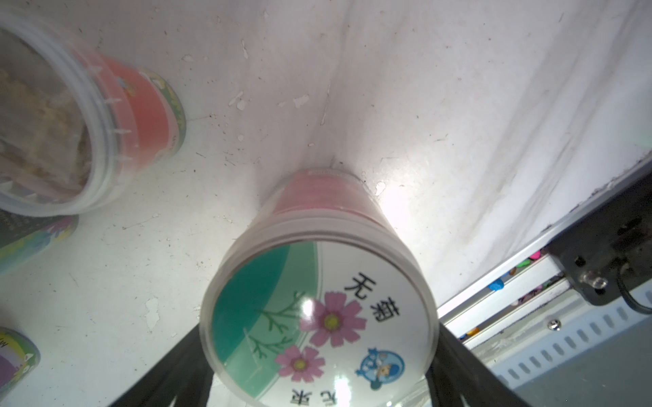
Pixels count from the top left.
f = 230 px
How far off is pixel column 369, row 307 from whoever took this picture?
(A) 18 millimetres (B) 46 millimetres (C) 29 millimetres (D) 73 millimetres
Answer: D
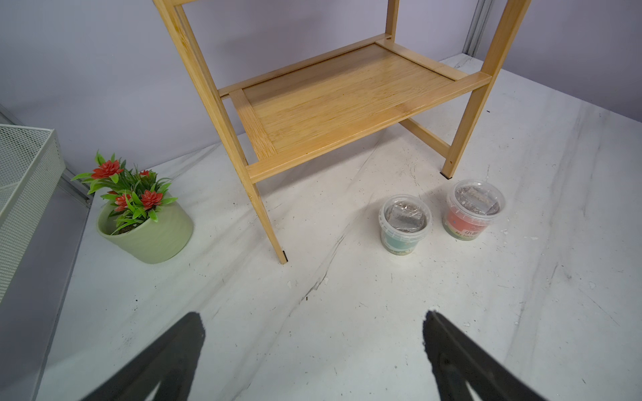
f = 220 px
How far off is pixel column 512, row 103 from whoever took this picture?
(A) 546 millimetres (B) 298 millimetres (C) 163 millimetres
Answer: A
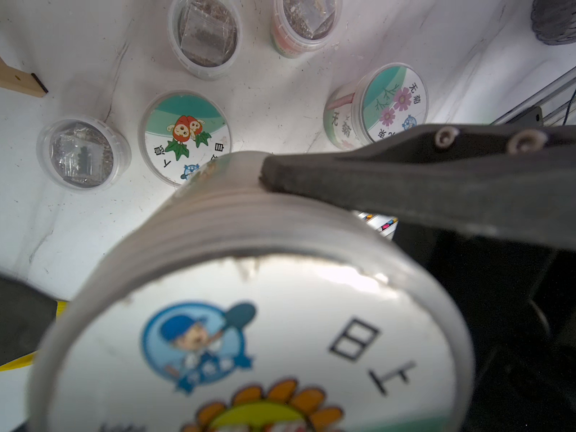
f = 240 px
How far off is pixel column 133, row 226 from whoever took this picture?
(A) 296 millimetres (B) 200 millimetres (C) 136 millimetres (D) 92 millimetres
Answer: A
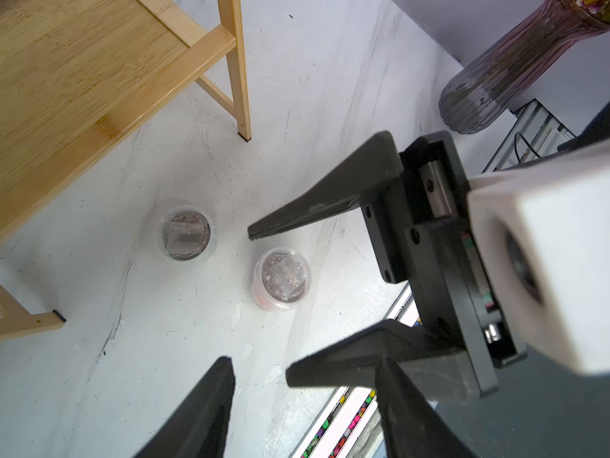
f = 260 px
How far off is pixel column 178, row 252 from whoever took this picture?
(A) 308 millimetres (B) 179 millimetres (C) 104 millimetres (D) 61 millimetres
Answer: A
